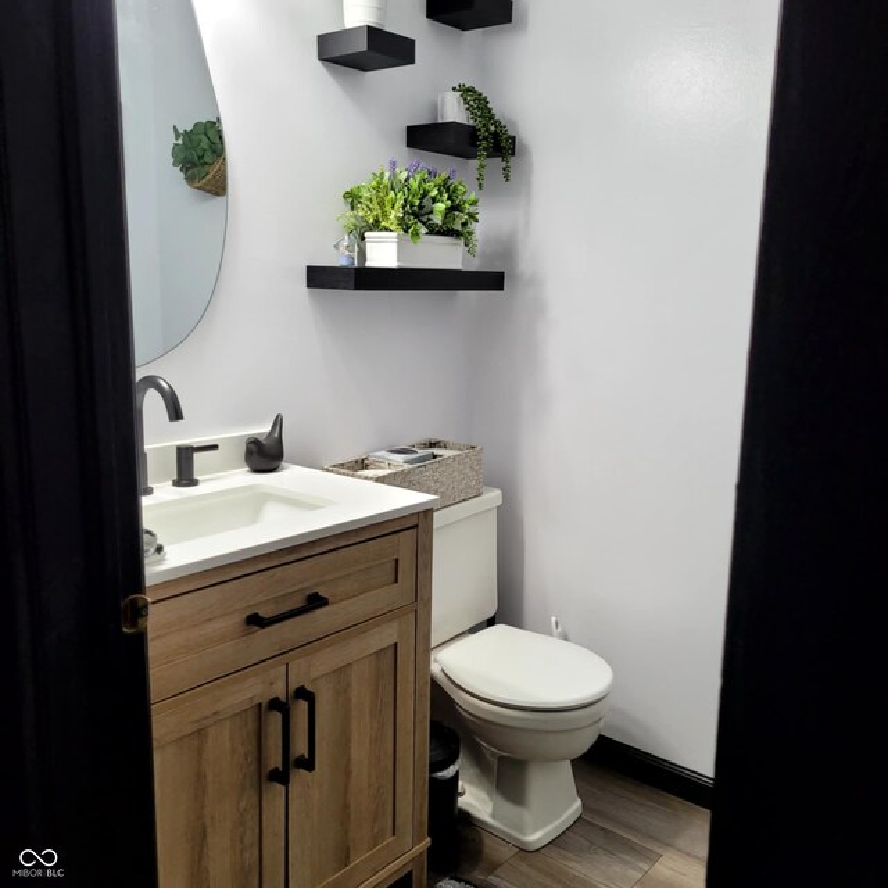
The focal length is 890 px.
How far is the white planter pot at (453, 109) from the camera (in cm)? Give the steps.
Opposite edges: (452, 90), (452, 122)
True size ≈ 8.8 cm
Size in pixels = 122 - 90 = 32 px
Distance = focal length × true size / size in pixels = 890 × 8.8 / 32 = 244.8 cm
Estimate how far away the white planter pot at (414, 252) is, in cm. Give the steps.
Opposite edges: (364, 249), (464, 251)
True size ≈ 24.7 cm
Size in pixels = √((464 - 364)² + (251 - 249)²) = 100 px
Distance = focal length × true size / size in pixels = 890 × 24.7 / 100 = 219.8 cm
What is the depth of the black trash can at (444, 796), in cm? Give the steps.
Opposite edges: (445, 725), (441, 873)
True size ≈ 35.9 cm
Size in pixels = √((445 - 441)² + (873 - 725)²) = 148 px
Distance = focal length × true size / size in pixels = 890 × 35.9 / 148 = 215.9 cm
